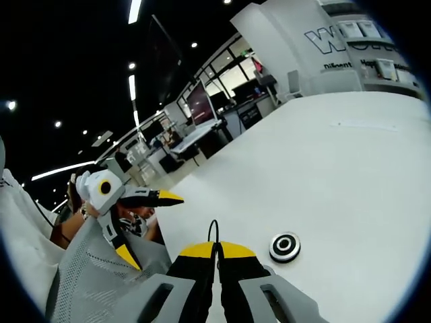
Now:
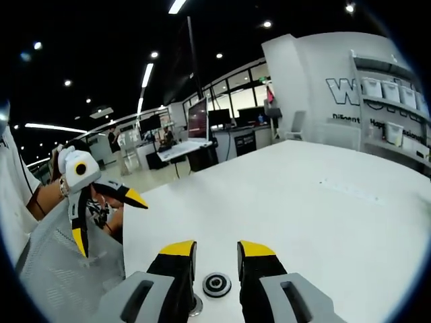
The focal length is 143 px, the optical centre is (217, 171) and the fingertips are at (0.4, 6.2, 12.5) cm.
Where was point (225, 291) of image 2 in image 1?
[295, 252]
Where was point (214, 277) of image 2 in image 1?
[281, 238]
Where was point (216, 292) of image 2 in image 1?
[285, 255]
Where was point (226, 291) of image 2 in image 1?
[296, 252]
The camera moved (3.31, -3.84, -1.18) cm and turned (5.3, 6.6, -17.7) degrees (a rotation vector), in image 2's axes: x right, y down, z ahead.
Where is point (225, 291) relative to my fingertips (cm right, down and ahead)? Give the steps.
Match in image 1: (295, 252)
Lens distortion: too large to triangulate
Estimated depth ≈ 14.9 cm
Right of the camera ≈ 1.1 cm
Down from the camera ≈ 16.9 cm
From the fingertips = (right, down, depth) - fingertips = (1.1, 16.9, 14.9) - (0.4, 6.2, 12.5) = (0.7, 10.7, 2.4) cm
If I closed now, would that point be between the fingertips? no
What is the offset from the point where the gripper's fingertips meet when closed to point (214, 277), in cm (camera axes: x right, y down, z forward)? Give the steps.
Match in image 1: (281, 238)
Lens distortion: too large to triangulate
Estimated depth ≈ 17.3 cm
Right of the camera ≈ -0.4 cm
Down from the camera ≈ 16.1 cm
From the fingertips = (right, down, depth) - fingertips = (-0.4, 16.1, 17.3) - (0.4, 6.2, 12.5) = (-0.8, 9.9, 4.8) cm
If I closed now, would that point be between the fingertips? no
